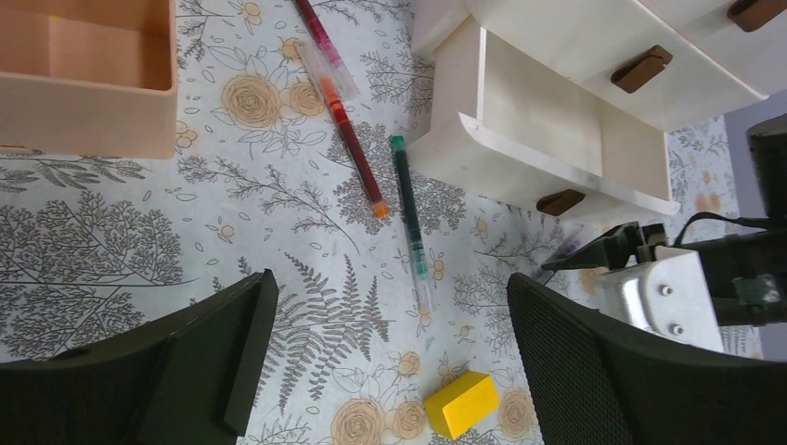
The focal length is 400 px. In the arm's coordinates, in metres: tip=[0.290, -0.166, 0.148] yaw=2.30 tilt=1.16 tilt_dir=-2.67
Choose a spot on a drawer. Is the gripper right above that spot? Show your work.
Drawer: at (750, 53)
Where the gripper would land: (290, 293)
Offset right in the picture ≈ 0.271 m
Offset up in the picture ≈ 0.167 m
Picture right, in the arm's axes = (cos(yaw), sin(yaw)) = (cos(2.30), sin(2.30)) = (-0.666, 0.746)
Picture up, in the arm's axes = (-sin(yaw), cos(yaw)) = (-0.746, -0.666)
Move = offset right × picture right + offset up × picture up = 0.271 × (-0.666, 0.746) + 0.167 × (-0.746, -0.666) = (-0.305, 0.091) m
Target = tip + move = (0.290, -0.166) + (-0.305, 0.091) = (-0.015, -0.075) m
Distance to move = √((-0.305)² + 0.091²) = 0.318 m
Lined up (within 0.02 m)? 0.318 ≥ 0.02, so no
